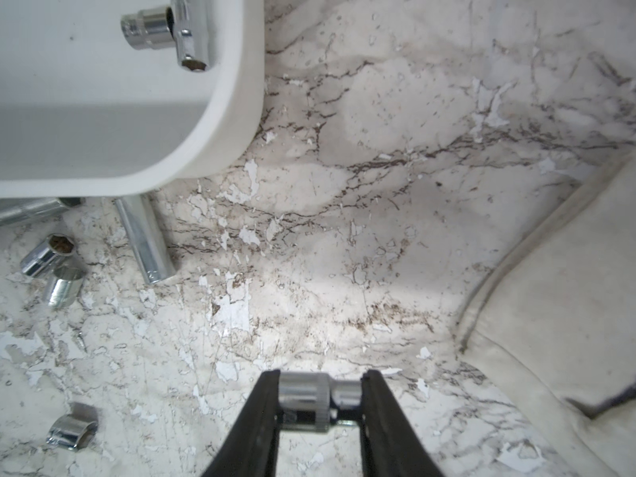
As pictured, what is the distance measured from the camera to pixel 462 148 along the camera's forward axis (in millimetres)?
142

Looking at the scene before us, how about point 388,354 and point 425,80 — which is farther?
point 388,354

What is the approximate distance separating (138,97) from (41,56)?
6.2 centimetres

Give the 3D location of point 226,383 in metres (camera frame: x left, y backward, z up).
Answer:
(0.058, -0.171, -0.087)

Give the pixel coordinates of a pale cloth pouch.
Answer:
[590,288]

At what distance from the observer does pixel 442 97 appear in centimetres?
14.0

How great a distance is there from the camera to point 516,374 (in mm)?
148

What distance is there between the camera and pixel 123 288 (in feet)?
0.551

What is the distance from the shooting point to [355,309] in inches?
6.20

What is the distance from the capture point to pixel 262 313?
16.2cm

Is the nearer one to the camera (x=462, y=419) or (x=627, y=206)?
(x=627, y=206)

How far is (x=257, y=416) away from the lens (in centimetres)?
7.1

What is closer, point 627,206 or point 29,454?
point 627,206

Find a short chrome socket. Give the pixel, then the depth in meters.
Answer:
(310, 403), 0.080 meters

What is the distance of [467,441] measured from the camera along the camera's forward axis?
16.3 centimetres

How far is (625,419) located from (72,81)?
350 mm

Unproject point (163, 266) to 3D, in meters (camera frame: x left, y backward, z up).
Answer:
(0.088, -0.151, -0.015)

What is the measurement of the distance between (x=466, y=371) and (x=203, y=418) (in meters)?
0.167

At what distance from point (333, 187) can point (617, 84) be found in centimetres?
14.5
